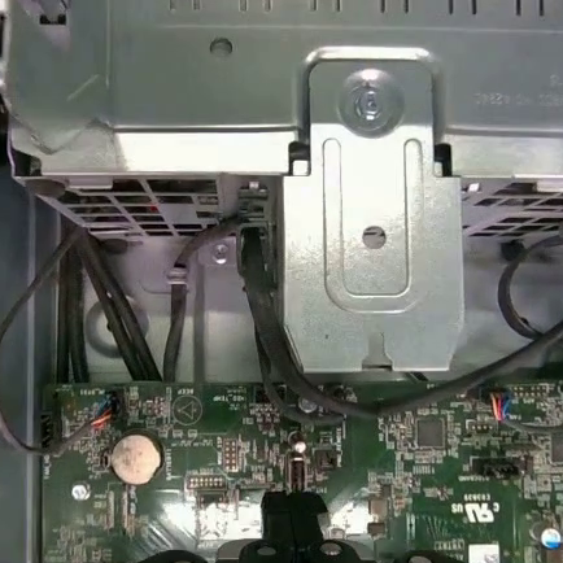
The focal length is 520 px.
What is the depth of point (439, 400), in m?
0.210
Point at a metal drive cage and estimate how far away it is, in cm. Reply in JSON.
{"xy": [370, 221], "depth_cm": 13.7}
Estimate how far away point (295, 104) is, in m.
0.138
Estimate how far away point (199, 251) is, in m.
0.229
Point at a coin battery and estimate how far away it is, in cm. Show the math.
Position in the image: (132, 457)
Edges: (118, 477), (153, 441)
Apparent size = sqrt((153 - 118)^2 + (477 - 441)^2) = 50 px
True size: about 2.0 cm
Distance = focal length * true size / apparent size = 520 * 2.0 / 50 = 20.8 cm
